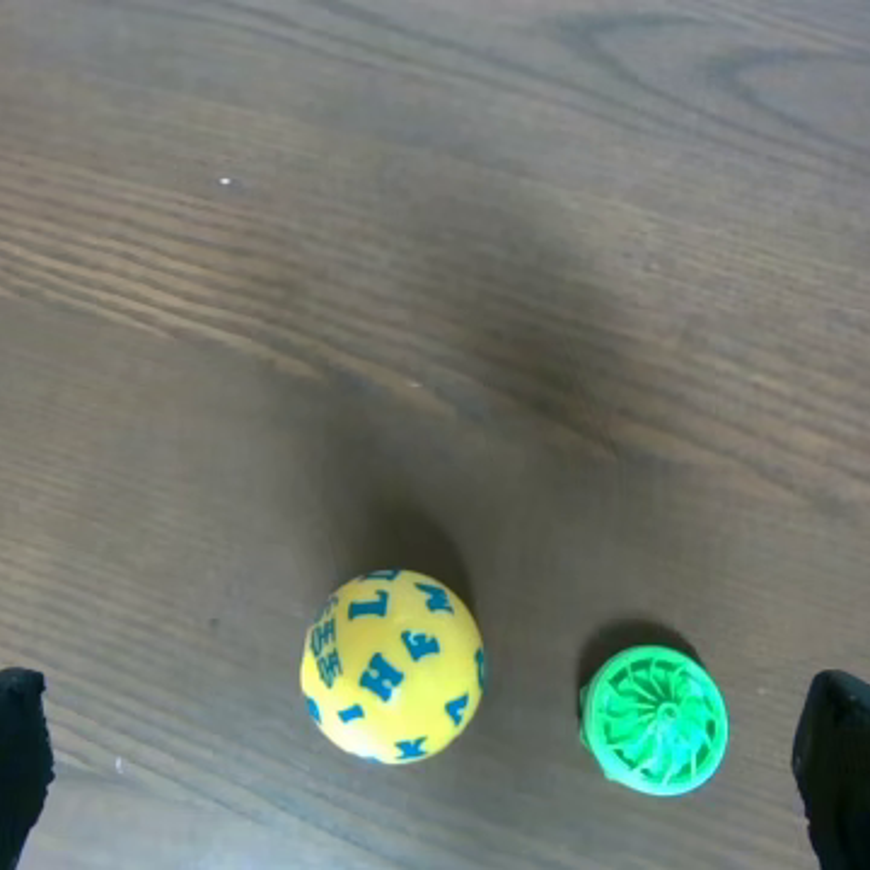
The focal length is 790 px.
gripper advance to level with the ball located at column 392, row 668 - 12.2 cm
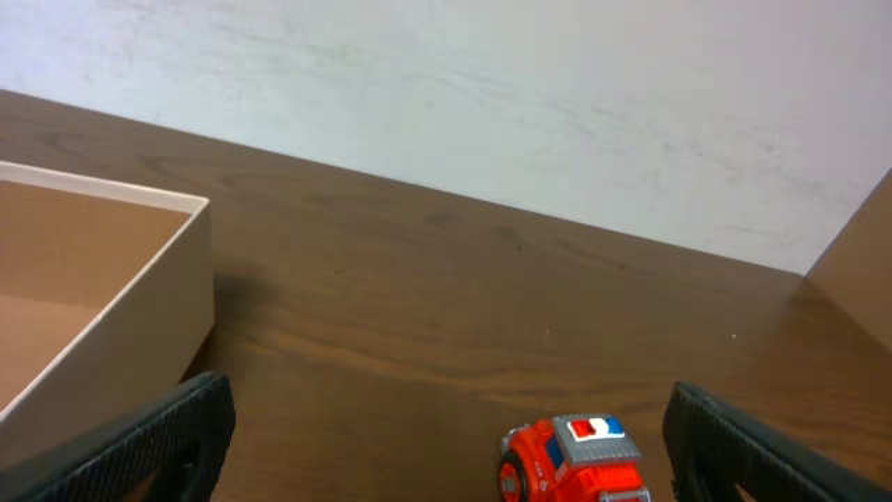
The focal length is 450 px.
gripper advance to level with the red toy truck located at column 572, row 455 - 8.6 cm
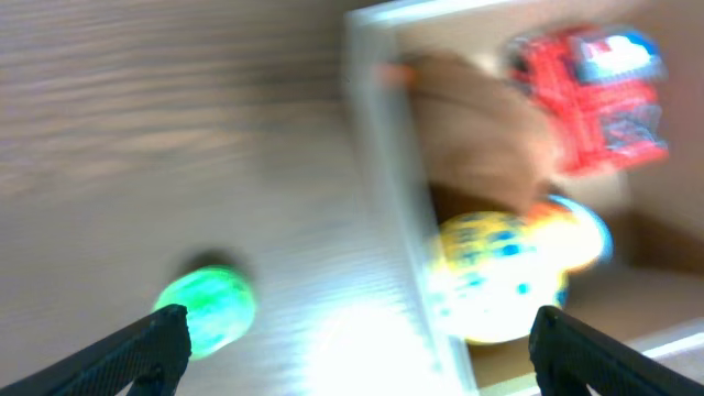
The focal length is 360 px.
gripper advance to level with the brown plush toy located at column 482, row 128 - 10.4 cm
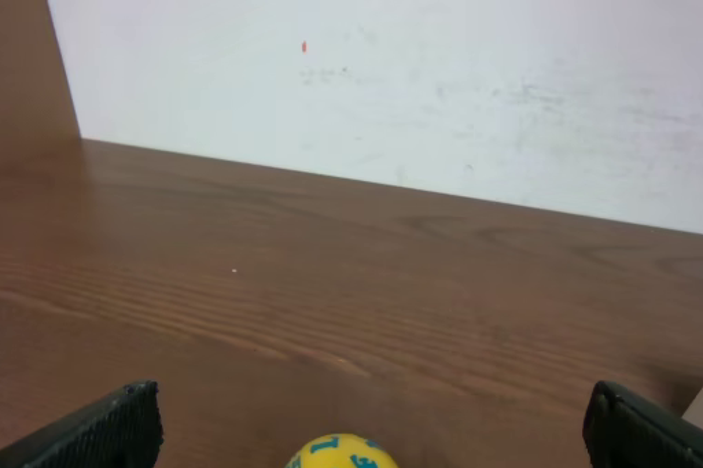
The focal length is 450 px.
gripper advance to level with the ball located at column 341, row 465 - 6.1 cm
